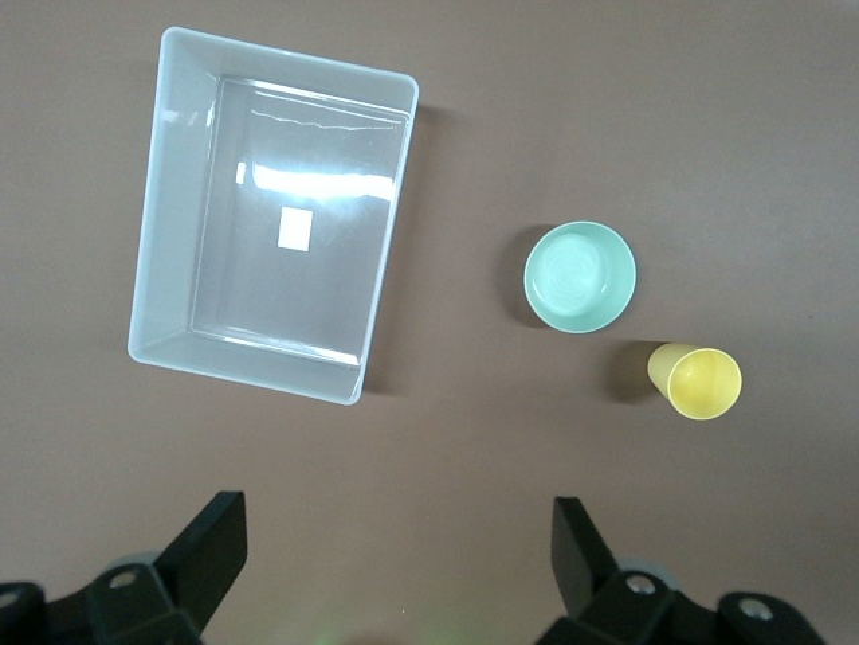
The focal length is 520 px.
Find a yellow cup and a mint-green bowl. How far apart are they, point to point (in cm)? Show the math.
Yellow cup: pixel (699, 379), depth ~ 60.0 cm
Mint-green bowl: pixel (580, 269), depth ~ 59.9 cm
Gap across the image ~ 18.9 cm
Depth gap = 60.0 - 59.9 = 0.1 cm
Straight-line distance = sqrt(gap across the image**2 + depth gap**2) = sqrt(18.9**2 + 0.1**2) = 18.9 cm
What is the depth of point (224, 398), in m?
0.631
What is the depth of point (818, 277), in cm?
59.6
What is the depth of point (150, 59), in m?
0.572
